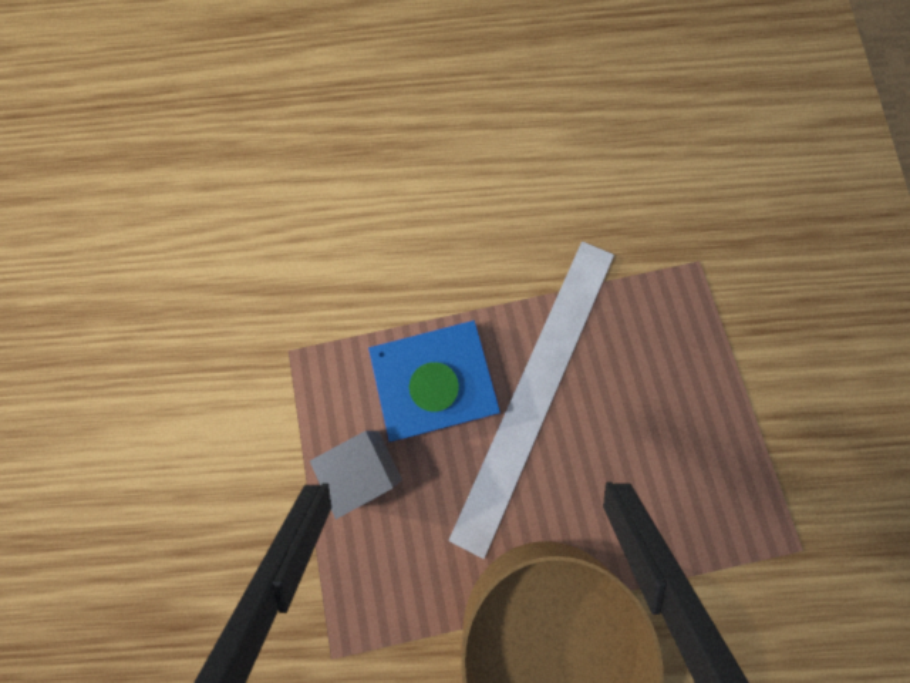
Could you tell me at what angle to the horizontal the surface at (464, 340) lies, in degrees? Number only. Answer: 0
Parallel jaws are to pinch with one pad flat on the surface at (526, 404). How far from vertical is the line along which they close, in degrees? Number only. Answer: 0
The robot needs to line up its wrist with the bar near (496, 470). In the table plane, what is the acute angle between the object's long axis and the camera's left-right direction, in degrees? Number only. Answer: 65
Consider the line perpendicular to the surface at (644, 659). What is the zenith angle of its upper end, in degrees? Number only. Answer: 89
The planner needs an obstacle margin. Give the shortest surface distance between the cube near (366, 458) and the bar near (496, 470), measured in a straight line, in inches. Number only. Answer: 2
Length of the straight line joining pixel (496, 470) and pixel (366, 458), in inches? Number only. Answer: 4
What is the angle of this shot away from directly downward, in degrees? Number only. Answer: 12
